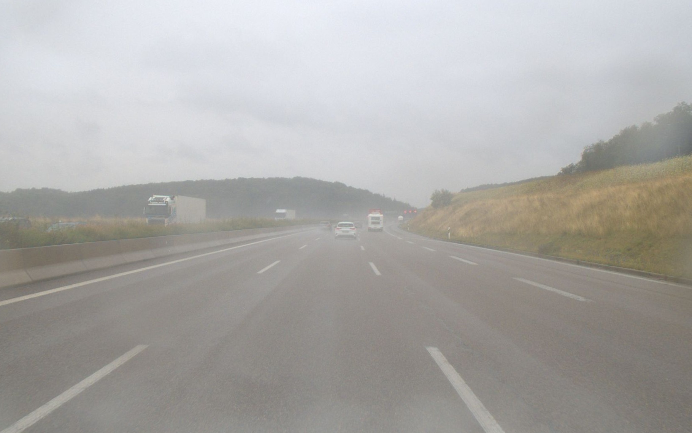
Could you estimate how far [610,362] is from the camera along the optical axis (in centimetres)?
772

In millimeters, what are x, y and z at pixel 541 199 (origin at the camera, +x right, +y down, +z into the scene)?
(15751, -1306, 54822)

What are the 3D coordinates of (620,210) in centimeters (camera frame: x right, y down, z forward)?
(1526, -34, 3771)

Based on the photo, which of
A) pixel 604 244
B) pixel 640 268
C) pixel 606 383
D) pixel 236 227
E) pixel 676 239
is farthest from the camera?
pixel 236 227

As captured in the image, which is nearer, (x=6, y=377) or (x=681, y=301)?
(x=6, y=377)

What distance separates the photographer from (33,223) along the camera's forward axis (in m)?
20.7

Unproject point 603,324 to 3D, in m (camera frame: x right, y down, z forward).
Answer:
(4.00, 1.60, 10.54)

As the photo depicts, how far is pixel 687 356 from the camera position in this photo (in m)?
7.99

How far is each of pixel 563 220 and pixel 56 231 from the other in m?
33.8

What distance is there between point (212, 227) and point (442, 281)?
24340 millimetres

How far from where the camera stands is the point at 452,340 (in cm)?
894

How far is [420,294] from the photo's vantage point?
1441 cm

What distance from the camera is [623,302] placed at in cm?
1335

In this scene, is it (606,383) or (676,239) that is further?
(676,239)

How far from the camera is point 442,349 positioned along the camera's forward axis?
8.37 metres

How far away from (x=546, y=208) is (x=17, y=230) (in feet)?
140

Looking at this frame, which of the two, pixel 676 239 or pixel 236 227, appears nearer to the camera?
pixel 676 239

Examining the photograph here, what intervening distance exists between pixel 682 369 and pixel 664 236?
24.6 m

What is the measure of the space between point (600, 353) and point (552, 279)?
35.4ft

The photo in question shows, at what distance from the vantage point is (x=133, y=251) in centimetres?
2424

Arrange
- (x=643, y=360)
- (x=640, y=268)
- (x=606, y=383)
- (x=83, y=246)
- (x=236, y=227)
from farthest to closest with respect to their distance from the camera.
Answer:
(x=236, y=227) > (x=640, y=268) > (x=83, y=246) > (x=643, y=360) > (x=606, y=383)

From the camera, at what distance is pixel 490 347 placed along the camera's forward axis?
28.0 ft

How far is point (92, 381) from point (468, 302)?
8.22 m
